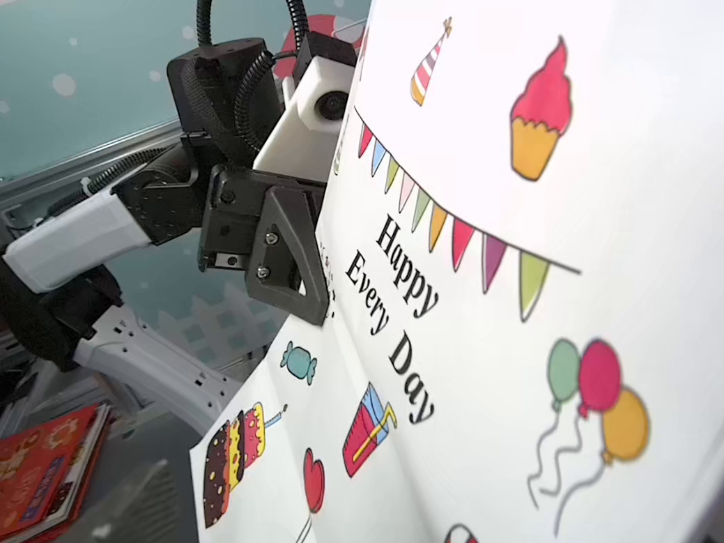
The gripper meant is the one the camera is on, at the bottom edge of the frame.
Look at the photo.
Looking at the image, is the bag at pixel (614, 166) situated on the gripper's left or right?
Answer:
I'd say right.
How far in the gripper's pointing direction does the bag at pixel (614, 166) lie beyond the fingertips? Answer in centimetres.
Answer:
Roughly 0.6 cm ahead of the tips.
